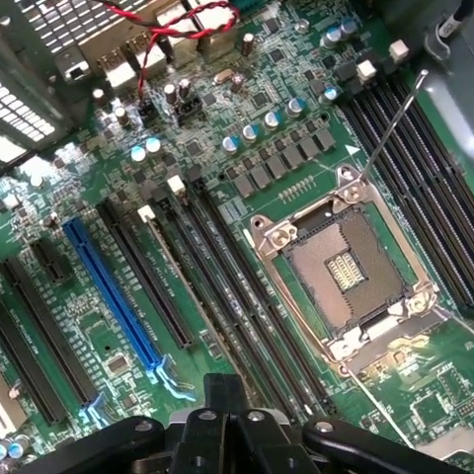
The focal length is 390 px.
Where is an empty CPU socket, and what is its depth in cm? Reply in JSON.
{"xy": [343, 272], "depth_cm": 21.8}
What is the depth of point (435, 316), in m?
0.20
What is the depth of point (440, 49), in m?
0.20
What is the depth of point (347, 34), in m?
0.21
